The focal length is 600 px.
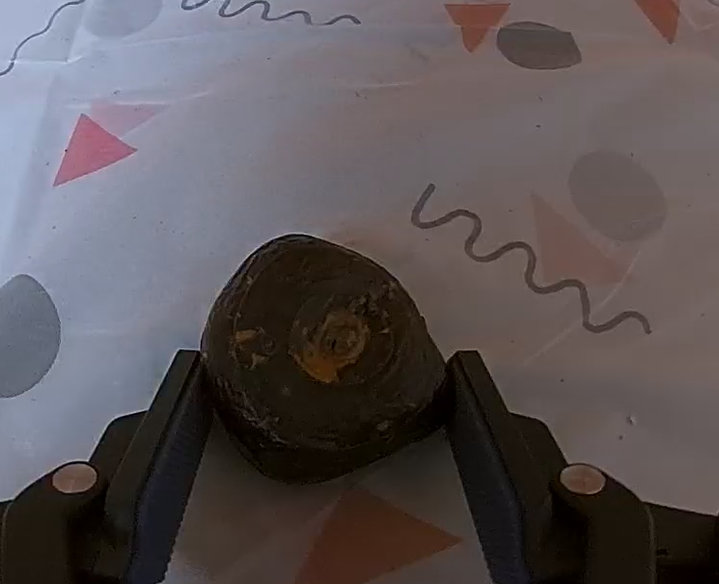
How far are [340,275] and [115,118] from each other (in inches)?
3.88

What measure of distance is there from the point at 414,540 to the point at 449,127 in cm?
11.4

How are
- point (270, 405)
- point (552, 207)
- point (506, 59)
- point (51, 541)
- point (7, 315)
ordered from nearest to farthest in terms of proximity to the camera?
1. point (51, 541)
2. point (270, 405)
3. point (7, 315)
4. point (552, 207)
5. point (506, 59)

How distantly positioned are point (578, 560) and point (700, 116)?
0.17m

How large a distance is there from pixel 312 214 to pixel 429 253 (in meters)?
0.03

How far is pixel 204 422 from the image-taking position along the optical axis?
0.11 m

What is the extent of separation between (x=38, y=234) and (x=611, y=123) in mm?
175

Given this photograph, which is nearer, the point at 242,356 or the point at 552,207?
the point at 242,356

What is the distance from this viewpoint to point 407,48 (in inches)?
7.27

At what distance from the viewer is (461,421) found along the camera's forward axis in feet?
0.35

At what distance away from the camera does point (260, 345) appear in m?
0.11

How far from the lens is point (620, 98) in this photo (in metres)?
0.18

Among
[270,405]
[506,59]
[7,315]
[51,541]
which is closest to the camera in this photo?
[51,541]

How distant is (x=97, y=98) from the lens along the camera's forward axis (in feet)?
0.56

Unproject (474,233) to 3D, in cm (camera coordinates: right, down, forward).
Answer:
(3.0, -1.5, 15.2)

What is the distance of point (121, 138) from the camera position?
0.16 meters

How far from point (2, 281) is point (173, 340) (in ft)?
0.17

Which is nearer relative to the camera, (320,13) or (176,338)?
(176,338)

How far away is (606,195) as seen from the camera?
0.16 meters

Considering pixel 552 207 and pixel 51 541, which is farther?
pixel 552 207

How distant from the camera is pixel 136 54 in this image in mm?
180

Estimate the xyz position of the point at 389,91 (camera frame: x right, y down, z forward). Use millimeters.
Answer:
(10, -61, 175)

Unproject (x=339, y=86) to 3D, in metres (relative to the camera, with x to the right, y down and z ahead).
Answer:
(-0.006, -0.063, 0.175)
